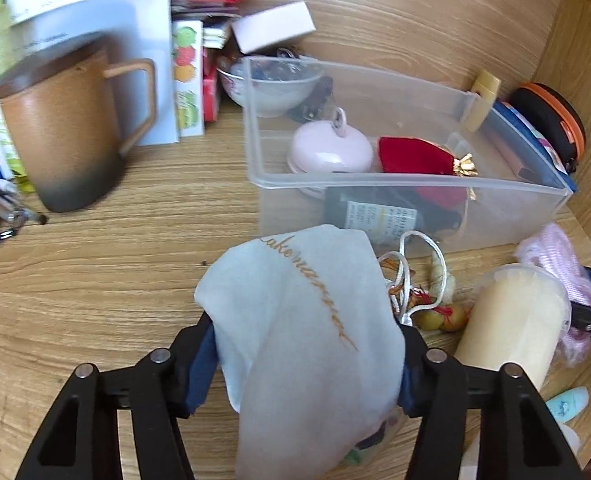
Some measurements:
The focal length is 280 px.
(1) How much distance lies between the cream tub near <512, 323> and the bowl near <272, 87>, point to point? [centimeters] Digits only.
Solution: 24.0
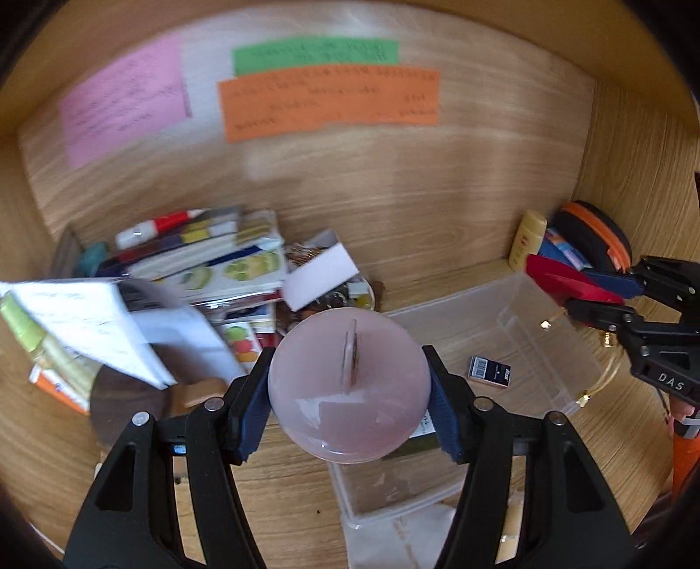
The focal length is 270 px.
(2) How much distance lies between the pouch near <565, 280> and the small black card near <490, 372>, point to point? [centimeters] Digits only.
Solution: 14.7
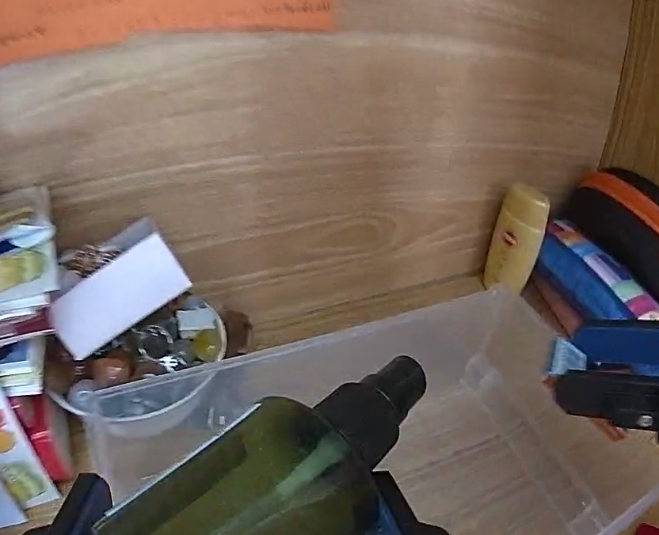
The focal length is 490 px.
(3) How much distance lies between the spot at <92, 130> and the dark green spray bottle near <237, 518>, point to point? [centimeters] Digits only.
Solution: 23.4
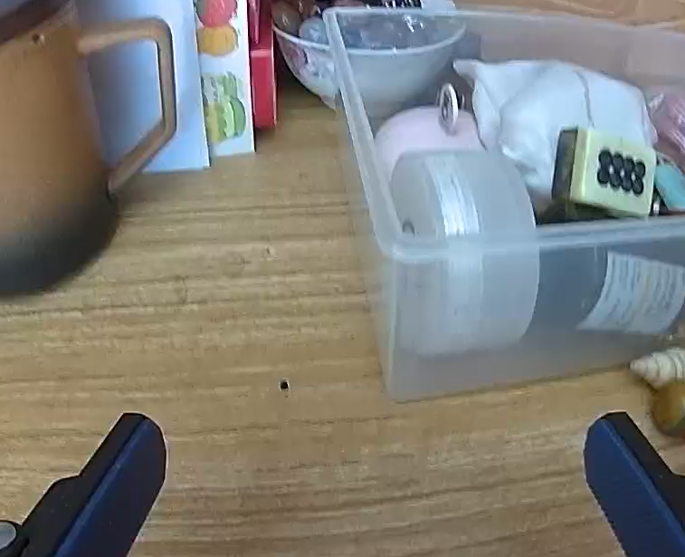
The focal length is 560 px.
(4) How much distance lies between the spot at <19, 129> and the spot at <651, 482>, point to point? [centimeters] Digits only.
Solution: 19.8
